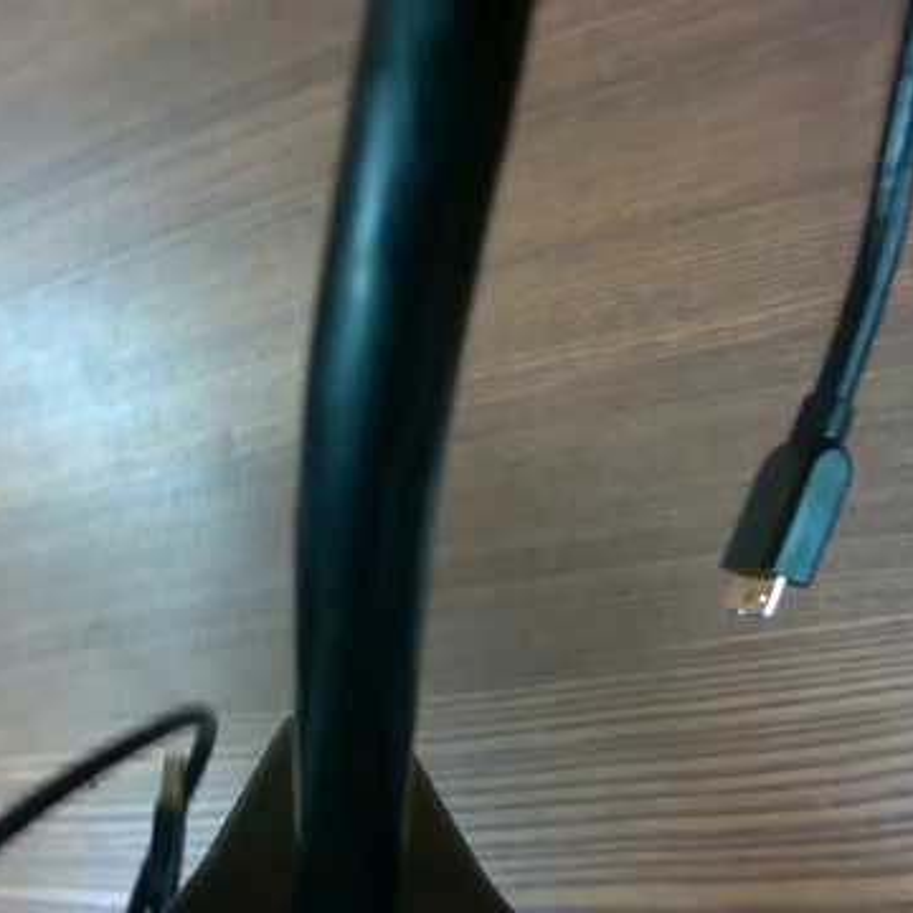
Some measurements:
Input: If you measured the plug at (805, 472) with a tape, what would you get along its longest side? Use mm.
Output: about 79 mm
